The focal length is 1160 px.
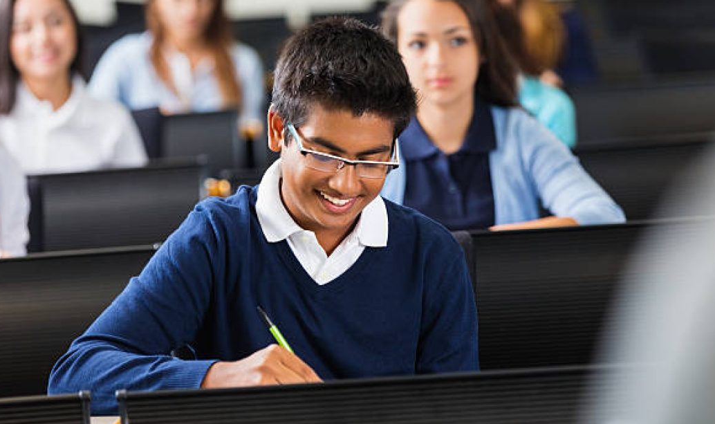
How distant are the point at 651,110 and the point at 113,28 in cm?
392

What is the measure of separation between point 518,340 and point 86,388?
767 millimetres

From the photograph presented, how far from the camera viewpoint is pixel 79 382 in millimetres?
1391

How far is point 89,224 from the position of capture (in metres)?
2.74

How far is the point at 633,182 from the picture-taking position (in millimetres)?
2721

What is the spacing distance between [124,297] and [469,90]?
141 centimetres

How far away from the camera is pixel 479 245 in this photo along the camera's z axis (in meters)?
1.87

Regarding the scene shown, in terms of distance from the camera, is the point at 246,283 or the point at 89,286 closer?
the point at 246,283

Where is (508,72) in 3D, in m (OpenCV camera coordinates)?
(0.36, -0.33, 2.79)

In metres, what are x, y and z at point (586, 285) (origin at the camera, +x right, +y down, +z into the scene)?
(0.37, 0.12, 1.87)

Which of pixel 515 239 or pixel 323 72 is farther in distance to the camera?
pixel 515 239

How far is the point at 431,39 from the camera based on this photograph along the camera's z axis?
2.67m

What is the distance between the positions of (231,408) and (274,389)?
1.7 inches

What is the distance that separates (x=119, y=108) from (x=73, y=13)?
14.9 inches

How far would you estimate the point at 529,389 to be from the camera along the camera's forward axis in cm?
105

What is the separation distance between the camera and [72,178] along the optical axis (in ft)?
9.01

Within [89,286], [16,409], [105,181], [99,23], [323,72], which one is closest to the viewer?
[16,409]

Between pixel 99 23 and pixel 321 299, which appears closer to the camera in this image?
pixel 321 299

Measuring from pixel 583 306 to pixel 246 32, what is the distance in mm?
5036

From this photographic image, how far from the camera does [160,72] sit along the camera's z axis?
202 inches

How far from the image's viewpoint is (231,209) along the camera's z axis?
1547 millimetres

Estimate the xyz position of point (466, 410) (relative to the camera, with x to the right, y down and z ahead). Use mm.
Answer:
(98, 179, 1049)

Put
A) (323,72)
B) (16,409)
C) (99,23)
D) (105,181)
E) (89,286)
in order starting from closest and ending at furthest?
1. (16,409)
2. (323,72)
3. (89,286)
4. (105,181)
5. (99,23)
